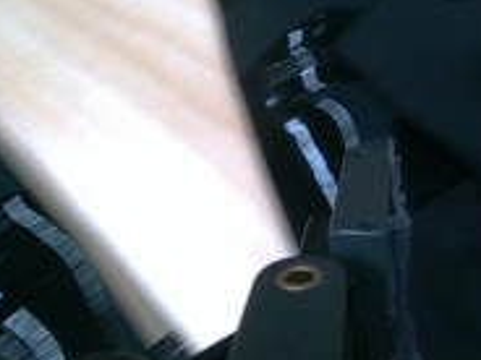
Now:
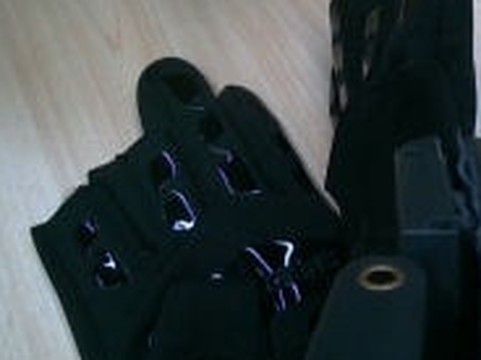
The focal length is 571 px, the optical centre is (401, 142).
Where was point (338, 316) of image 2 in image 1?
on the gripper
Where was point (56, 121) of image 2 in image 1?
out of view
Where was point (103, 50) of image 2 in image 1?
out of view
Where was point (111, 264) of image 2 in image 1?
out of view
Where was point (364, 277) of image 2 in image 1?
on the gripper
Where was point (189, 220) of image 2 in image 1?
out of view
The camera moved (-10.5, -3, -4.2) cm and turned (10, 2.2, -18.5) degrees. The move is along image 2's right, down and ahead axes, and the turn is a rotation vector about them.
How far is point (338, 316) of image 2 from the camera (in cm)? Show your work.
In image 1: it moves with the camera, so can't triangulate
Depth ≈ 6.3 cm
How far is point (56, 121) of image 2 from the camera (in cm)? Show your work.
In image 1: out of view, so can't triangulate
Depth ≈ 23.6 cm
